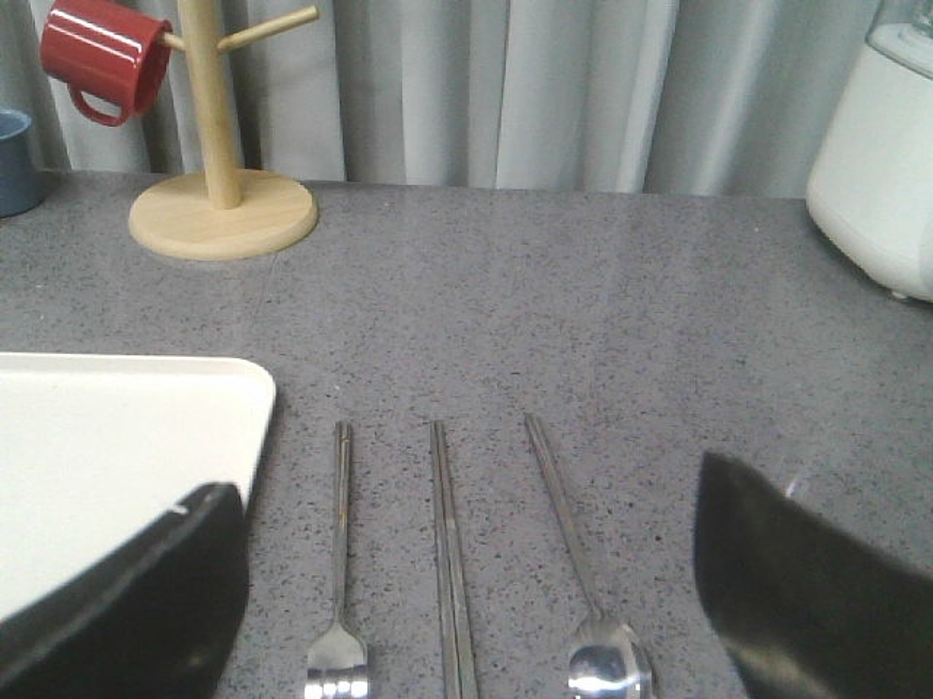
**In this image, is the tray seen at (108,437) less than 79 centimetres from the tips of the fingers? Format: JSON**
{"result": true}

